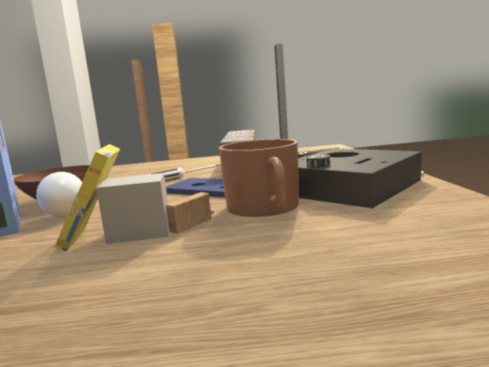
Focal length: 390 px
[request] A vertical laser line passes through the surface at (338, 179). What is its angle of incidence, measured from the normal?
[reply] ~90 deg
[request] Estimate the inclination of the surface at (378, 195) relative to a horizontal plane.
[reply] ~90 deg
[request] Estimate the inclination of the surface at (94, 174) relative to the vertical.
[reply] ~1 deg
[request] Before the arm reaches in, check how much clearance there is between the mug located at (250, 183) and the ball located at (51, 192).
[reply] ~181 mm
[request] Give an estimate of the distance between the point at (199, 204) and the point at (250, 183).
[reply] ~60 mm
